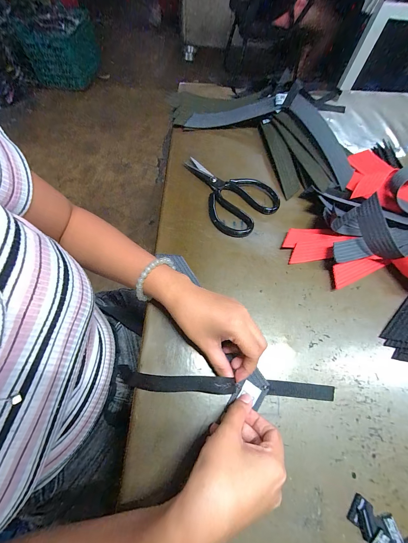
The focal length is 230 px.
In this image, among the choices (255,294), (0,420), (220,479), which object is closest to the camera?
(0,420)

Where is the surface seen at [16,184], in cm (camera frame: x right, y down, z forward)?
(-17.8, -8.2, 21.3)

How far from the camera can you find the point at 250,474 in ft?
0.59

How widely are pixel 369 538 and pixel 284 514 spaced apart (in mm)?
79

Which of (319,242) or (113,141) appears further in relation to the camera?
(113,141)

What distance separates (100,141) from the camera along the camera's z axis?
1.50 m

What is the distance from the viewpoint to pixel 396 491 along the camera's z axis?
0.762 ft

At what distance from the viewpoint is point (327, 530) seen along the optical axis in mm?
219

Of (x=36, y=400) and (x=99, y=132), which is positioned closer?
(x=36, y=400)

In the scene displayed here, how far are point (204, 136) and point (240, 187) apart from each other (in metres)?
0.17

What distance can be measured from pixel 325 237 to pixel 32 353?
39.2 cm

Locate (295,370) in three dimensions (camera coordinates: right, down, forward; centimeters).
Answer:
(11.3, 12.2, 27.8)

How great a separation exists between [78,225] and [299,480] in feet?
1.26

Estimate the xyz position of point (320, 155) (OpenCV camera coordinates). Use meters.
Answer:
(0.215, -0.214, 0.415)

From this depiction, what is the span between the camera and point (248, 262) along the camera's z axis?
1.118ft

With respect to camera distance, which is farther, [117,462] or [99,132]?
[99,132]

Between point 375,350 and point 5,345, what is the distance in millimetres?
386

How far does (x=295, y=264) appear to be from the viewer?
34.1cm

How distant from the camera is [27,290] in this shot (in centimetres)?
16.9

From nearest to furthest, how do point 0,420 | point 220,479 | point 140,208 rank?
point 0,420
point 220,479
point 140,208

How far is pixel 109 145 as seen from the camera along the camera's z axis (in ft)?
4.92

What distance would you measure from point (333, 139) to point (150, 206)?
1160 millimetres

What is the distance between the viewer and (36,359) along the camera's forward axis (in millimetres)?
175
